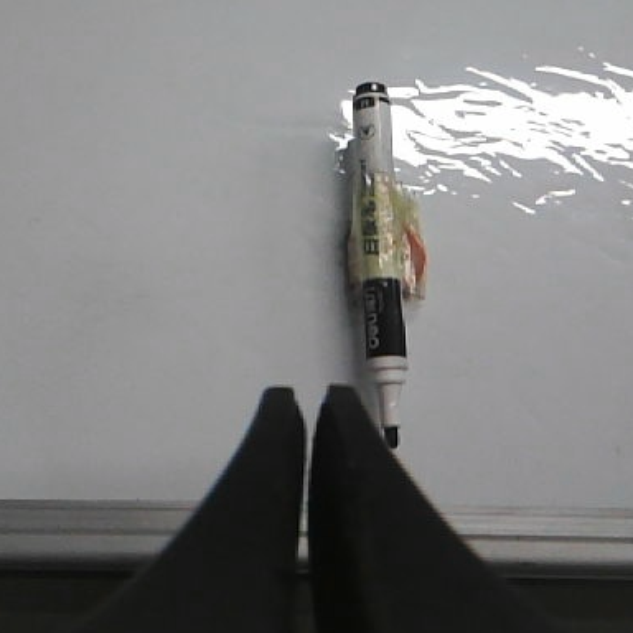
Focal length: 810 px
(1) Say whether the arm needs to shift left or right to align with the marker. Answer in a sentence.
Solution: It's right for the marker.
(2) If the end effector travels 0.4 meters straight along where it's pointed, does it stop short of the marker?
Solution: no
